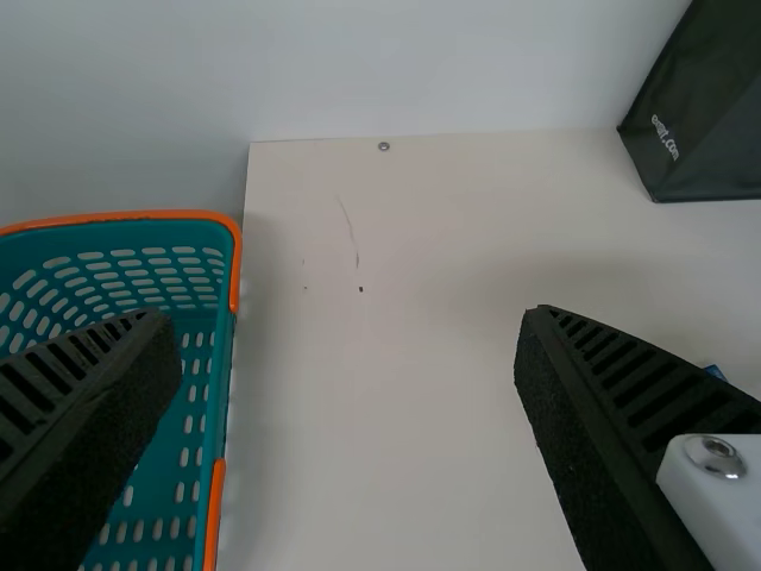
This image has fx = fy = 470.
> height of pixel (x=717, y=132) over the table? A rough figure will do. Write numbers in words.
Ten centimetres
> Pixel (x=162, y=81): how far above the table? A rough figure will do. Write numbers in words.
Nine centimetres
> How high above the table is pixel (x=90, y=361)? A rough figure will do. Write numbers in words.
Thirty-four centimetres
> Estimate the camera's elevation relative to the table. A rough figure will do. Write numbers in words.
Forty-three centimetres
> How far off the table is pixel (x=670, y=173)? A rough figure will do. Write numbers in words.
Four centimetres
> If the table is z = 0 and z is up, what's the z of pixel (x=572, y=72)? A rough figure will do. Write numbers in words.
Eight centimetres
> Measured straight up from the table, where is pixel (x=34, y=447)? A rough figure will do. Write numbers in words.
Thirty-five centimetres
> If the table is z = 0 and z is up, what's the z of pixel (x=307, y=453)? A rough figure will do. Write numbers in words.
Zero centimetres
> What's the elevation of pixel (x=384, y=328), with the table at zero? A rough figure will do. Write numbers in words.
Zero centimetres
